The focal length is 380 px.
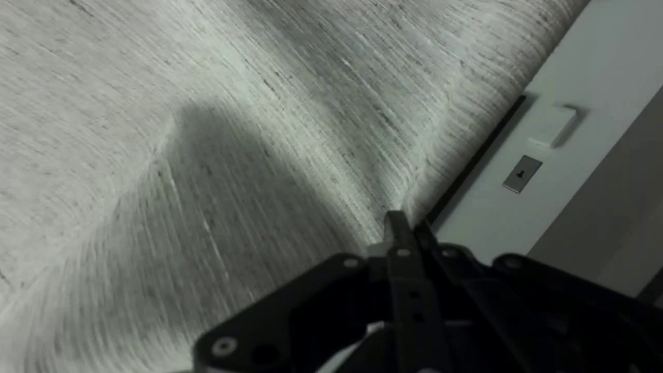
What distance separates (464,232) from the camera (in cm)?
106.4

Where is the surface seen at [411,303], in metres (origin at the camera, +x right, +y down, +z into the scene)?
(0.020, 0.029, 0.094)

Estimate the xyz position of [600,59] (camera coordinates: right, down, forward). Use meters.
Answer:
(0.654, -0.310, 0.928)

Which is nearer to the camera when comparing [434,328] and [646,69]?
[434,328]

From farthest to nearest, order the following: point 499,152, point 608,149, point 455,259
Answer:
1. point 499,152
2. point 608,149
3. point 455,259

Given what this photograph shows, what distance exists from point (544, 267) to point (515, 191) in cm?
94.7

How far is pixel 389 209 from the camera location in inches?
6.64

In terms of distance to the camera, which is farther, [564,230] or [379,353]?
[564,230]

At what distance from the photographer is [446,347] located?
77 mm

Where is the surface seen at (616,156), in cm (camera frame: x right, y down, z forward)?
(59.8, -6.5, 80.3)

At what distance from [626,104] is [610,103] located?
35 mm

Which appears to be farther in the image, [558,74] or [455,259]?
[558,74]

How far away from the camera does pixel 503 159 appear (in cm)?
106.7

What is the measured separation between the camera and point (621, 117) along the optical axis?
81.5cm

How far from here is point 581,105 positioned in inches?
36.03

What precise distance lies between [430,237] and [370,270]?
31 millimetres

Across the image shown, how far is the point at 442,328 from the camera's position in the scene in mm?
85

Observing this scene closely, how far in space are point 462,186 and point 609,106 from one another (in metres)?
0.428

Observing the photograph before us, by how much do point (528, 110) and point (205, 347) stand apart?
116.6 centimetres

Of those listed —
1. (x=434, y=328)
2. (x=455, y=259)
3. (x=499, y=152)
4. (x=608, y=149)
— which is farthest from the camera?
(x=499, y=152)

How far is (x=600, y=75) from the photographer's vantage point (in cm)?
91.1

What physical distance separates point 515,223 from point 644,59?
1.477 ft

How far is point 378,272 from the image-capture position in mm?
124
